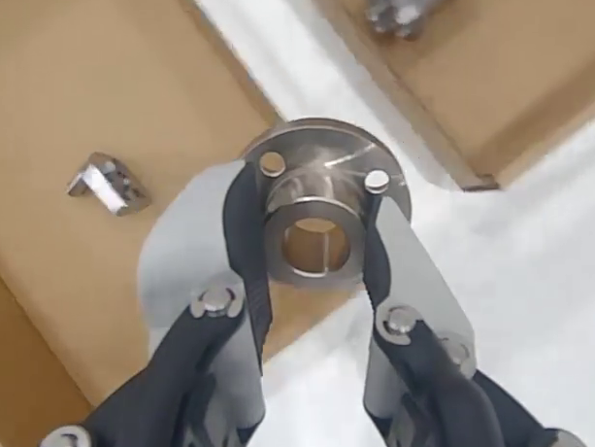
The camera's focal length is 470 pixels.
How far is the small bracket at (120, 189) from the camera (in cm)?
26.6
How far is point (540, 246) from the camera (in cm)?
28.0
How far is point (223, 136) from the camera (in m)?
0.280
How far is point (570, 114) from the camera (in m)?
0.220
